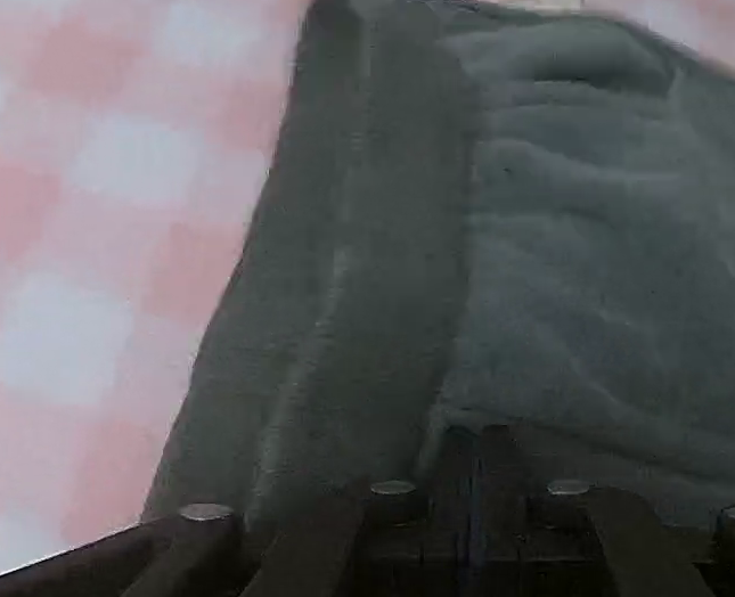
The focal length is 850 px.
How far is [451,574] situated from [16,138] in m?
0.142

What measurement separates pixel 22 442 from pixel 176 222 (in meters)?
0.061

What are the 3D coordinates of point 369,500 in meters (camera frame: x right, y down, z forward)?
(0.000, 0.025, 0.104)

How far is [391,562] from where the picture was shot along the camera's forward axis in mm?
96

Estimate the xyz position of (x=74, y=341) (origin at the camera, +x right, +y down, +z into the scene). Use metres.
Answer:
(-0.058, 0.009, 0.161)

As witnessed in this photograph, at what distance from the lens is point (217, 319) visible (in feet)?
0.552

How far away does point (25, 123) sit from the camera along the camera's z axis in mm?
186

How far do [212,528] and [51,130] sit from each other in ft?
0.414

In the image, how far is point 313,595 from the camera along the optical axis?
8.0 cm

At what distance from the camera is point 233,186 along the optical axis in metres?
0.194

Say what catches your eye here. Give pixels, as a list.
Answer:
- grey fleece garment (709,255)

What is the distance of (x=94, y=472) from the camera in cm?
14.7

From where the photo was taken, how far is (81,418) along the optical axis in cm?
15.3

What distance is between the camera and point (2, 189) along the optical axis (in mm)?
174
